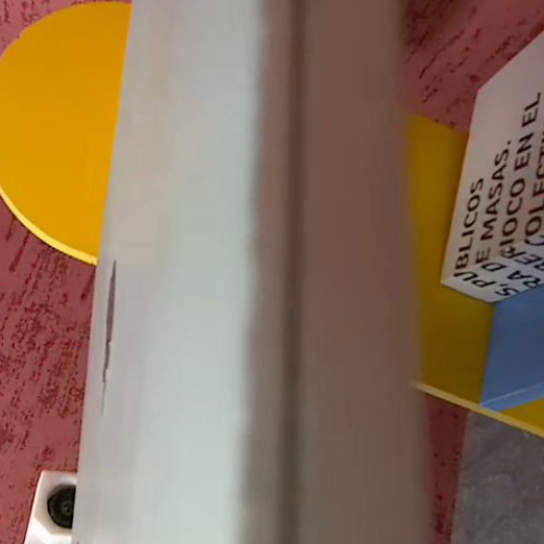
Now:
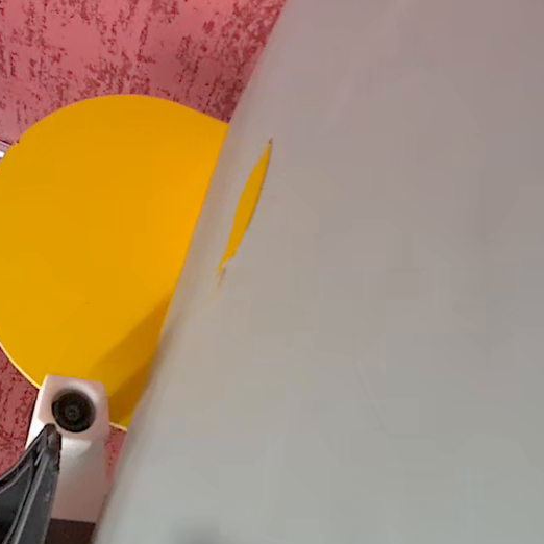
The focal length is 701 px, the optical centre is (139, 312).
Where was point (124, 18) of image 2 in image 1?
out of view
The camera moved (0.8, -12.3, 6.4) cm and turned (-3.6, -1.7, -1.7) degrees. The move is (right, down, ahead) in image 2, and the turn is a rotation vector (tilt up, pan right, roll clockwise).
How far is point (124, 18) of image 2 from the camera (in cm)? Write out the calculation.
In image 1: out of view, so can't triangulate
Depth ≈ 49.9 cm
